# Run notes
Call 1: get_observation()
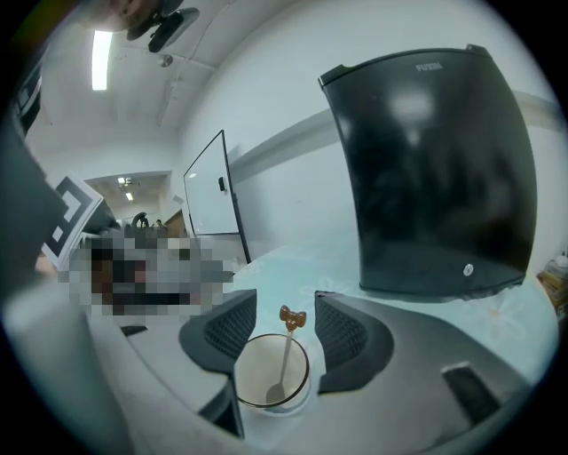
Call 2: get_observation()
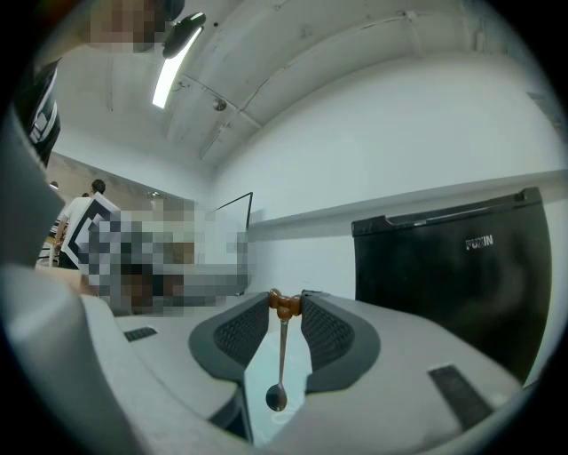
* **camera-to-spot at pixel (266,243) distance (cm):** 130.6
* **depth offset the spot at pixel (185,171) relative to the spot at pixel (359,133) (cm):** 150.0
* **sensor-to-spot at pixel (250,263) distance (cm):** 140.5
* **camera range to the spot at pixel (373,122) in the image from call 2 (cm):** 69.8
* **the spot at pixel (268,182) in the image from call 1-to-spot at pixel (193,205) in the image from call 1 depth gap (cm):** 37.9
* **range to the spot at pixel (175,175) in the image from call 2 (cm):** 211.2
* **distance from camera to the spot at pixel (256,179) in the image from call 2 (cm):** 145.5
